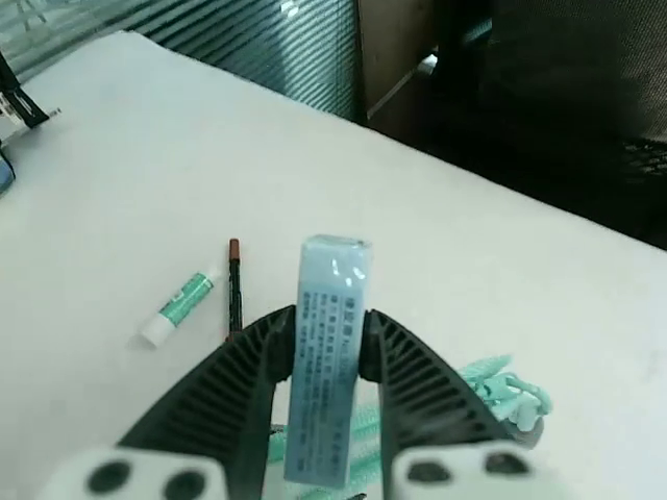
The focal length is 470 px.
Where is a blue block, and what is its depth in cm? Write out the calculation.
Location: (325, 355)
Endpoints: (294, 358), (358, 364)
Size in the image = sqrt((358 - 294)**2 + (364 - 358)**2) = 64 px
Actual size ~ 1.9 cm
Distance from the camera = focal length * actual size / size in the image = 470 * 1.9 / 64 = 14.0 cm
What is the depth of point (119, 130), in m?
0.510
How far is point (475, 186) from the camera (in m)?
0.472
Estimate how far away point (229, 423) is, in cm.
8.9
